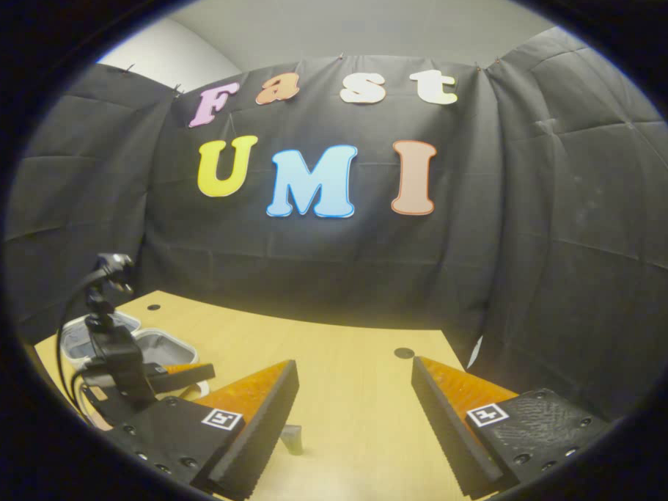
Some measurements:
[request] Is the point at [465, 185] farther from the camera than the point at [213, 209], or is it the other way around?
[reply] The point at [213, 209] is the more distant one.
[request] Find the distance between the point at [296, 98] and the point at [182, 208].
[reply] Looks like 30.1in.
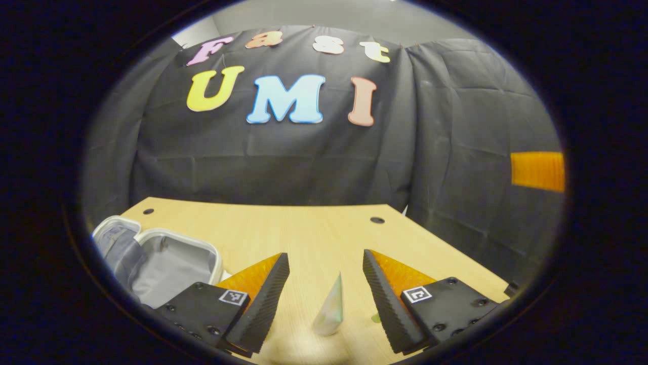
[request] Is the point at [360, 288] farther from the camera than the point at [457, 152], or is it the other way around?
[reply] The point at [457, 152] is the more distant one.
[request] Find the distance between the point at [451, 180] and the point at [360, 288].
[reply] Looks like 28.0in.
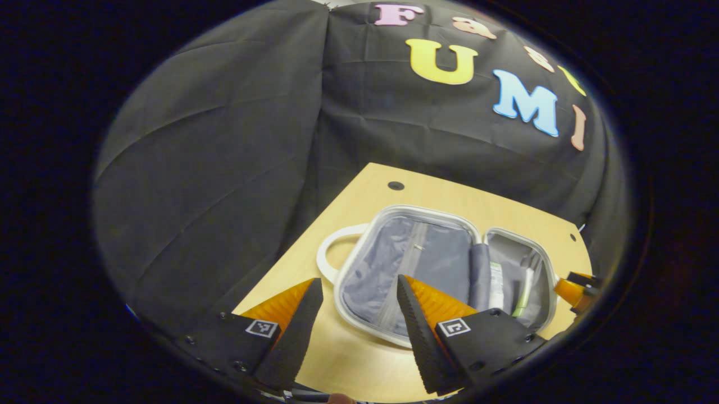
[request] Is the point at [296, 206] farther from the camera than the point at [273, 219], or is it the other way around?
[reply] The point at [296, 206] is the more distant one.
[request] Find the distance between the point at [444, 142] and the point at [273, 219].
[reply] Looks like 41.2in.
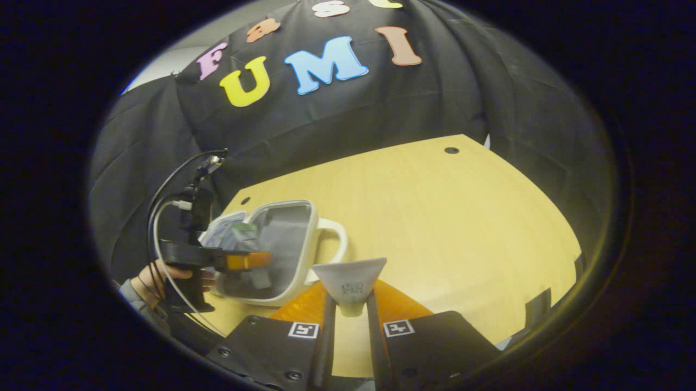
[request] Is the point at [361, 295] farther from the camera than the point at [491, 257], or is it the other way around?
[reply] The point at [491, 257] is the more distant one.
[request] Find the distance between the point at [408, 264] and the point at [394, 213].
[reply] Looks like 5.8in.
